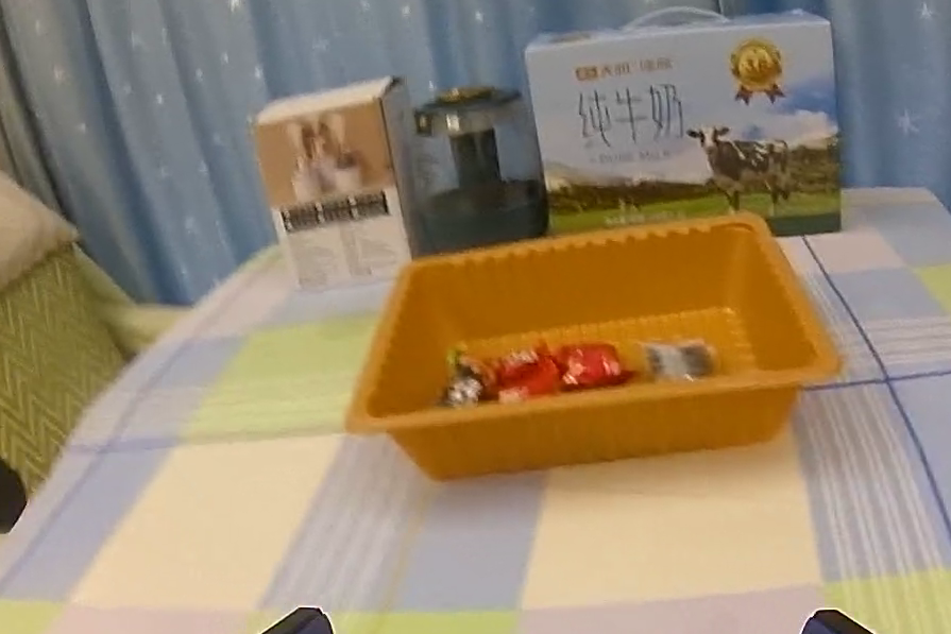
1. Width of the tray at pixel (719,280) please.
27.4 centimetres
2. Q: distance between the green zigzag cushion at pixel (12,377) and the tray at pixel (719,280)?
116.0 centimetres
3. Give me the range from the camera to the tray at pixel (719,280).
57.8 centimetres
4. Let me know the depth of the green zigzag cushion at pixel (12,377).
108.6 centimetres
